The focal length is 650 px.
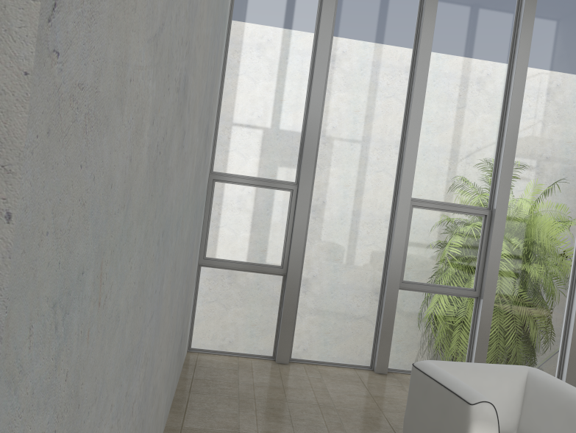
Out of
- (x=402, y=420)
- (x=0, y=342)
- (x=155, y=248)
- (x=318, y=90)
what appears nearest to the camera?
(x=0, y=342)

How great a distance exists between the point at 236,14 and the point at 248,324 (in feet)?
9.09

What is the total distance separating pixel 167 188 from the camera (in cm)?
242

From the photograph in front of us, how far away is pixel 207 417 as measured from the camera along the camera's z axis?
4.30 m

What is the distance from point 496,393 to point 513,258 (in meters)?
2.78

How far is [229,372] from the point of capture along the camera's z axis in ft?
17.6

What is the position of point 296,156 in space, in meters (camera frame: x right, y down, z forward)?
(0.07, -0.54, 5.90)

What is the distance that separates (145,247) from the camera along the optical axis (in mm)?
1988

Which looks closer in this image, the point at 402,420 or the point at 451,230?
the point at 402,420

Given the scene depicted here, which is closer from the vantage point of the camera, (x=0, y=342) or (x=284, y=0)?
(x=0, y=342)

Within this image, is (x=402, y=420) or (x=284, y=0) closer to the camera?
(x=402, y=420)

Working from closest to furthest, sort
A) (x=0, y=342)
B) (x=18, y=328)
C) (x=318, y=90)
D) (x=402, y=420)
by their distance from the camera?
(x=0, y=342), (x=18, y=328), (x=402, y=420), (x=318, y=90)

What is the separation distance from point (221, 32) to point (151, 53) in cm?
341

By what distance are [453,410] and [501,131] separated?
360 cm

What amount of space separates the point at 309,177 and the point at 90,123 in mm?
4752

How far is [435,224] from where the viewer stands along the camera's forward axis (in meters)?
6.03

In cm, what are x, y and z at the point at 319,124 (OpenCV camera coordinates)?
(28, -81, 578)

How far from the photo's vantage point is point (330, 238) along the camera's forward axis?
5.96 m

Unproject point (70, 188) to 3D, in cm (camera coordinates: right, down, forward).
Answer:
(-33, -4, 101)

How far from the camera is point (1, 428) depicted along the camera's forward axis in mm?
816

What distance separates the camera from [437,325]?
19.9 feet

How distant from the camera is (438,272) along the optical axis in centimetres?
605

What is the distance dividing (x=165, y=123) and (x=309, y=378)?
3798 millimetres
